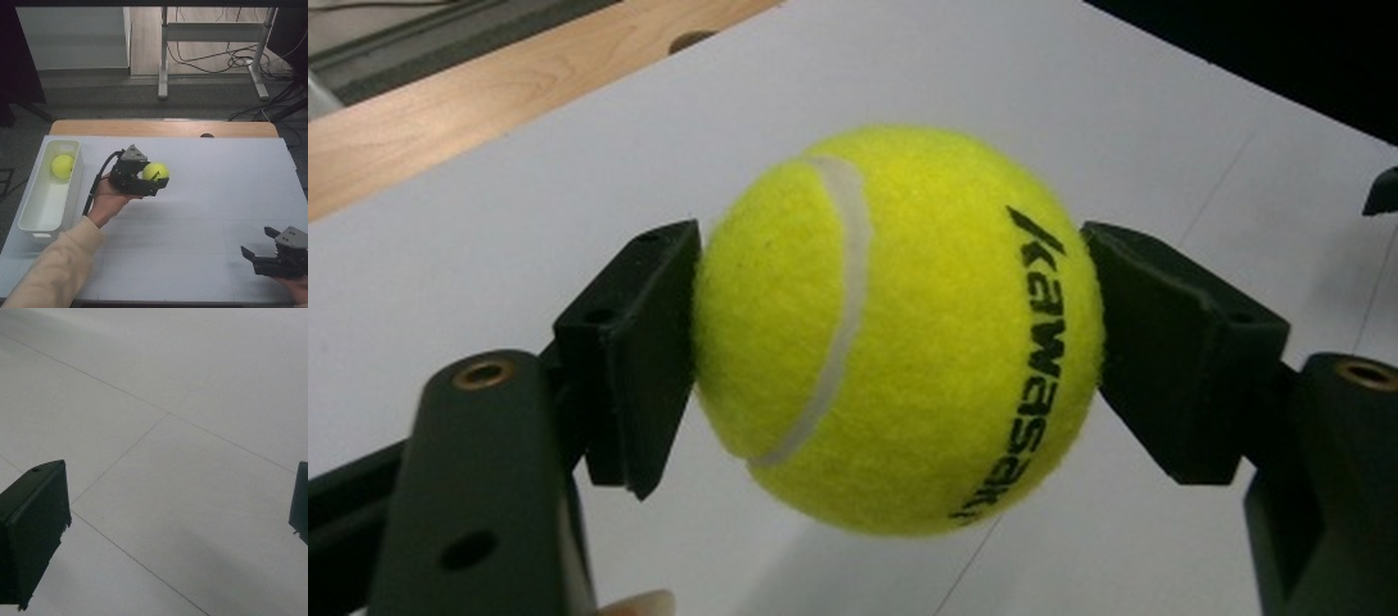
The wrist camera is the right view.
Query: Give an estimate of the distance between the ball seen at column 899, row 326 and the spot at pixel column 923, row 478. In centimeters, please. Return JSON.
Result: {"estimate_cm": 2.3}
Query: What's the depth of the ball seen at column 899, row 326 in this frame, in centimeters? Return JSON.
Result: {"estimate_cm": 7.6}
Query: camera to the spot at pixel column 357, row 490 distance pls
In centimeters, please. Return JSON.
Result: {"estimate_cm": 6.6}
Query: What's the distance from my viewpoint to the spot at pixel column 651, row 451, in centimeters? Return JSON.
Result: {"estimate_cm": 8.3}
